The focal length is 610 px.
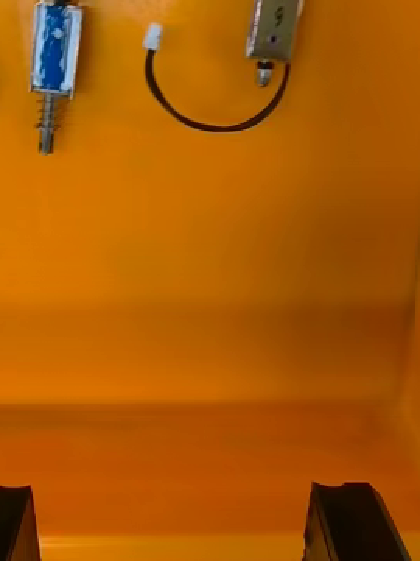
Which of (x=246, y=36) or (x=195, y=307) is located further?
(x=195, y=307)

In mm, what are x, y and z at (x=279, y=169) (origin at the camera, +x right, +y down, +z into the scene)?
(26, -43, 233)

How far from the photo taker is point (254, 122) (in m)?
0.220

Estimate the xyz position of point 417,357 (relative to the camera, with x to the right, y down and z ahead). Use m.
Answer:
(0.088, 0.032, 0.270)

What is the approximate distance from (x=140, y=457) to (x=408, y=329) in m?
0.126

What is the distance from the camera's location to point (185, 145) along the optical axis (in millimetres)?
226

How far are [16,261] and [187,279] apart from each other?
70mm

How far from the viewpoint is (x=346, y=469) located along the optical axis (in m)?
0.260

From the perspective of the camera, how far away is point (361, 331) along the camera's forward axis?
271 mm

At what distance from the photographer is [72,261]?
0.246 m

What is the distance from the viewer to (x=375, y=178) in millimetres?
236

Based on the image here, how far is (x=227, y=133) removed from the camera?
0.735 ft

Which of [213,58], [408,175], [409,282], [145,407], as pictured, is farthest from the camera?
[145,407]

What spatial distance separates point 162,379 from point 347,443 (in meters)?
0.084

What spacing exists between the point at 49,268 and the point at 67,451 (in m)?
0.078

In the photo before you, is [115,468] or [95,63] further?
[115,468]

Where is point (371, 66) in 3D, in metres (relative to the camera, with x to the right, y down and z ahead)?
(0.058, -0.077, 0.215)

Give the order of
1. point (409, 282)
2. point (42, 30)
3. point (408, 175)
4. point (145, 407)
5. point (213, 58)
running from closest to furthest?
1. point (42, 30)
2. point (213, 58)
3. point (408, 175)
4. point (409, 282)
5. point (145, 407)

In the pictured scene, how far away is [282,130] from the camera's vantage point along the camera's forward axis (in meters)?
0.225

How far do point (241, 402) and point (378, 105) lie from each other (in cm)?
14.3

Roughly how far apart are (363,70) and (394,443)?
0.156 metres

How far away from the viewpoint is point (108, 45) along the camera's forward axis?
20.6 centimetres
